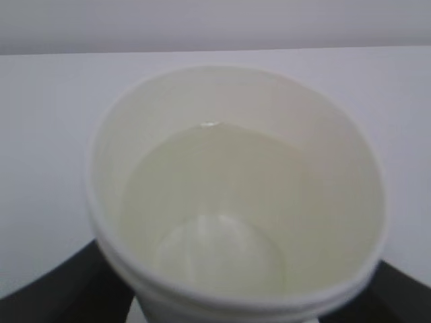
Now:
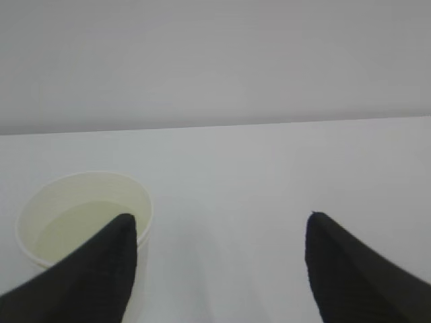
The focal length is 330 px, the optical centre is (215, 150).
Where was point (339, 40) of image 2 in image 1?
out of view
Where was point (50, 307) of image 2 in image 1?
on the gripper
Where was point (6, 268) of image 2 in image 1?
[58, 243]
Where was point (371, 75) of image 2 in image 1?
out of view
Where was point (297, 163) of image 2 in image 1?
out of view
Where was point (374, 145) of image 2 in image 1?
out of view
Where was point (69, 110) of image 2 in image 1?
[123, 25]
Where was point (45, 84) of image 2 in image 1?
out of view
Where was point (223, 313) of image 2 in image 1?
out of view
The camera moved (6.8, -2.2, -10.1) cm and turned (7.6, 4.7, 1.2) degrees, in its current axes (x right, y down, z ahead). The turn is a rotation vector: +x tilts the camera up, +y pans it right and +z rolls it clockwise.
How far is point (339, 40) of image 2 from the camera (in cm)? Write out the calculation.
Same point in image 1: out of view, so can't triangulate
Depth by eye ≈ 42.7 cm
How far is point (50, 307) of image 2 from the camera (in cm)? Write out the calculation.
Same point in image 1: it moves with the camera, so can't triangulate
Depth by eye ≈ 6.6 cm
